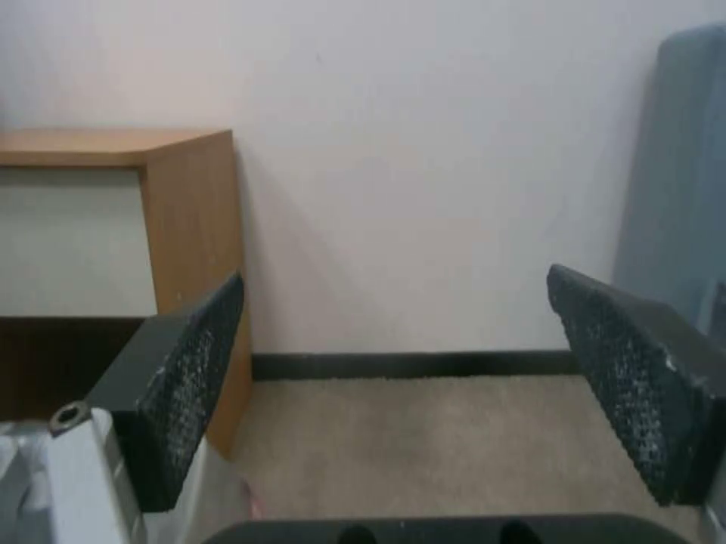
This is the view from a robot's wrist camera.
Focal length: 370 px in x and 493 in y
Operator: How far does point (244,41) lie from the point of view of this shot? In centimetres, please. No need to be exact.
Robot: about 70 centimetres
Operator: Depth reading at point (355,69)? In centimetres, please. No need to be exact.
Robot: about 72 centimetres
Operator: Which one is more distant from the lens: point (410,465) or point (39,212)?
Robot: point (410,465)
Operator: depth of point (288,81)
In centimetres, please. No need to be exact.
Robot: about 72 centimetres
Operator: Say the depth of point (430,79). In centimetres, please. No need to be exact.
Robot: about 73 centimetres
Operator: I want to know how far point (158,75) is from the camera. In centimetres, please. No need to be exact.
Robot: about 71 centimetres
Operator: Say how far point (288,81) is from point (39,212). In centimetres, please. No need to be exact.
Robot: about 44 centimetres
